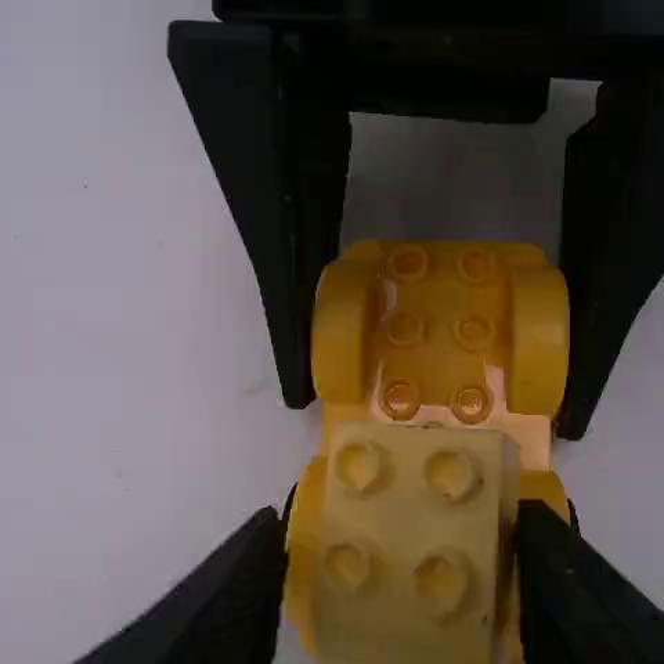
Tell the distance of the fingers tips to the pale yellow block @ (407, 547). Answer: 1.3 cm.
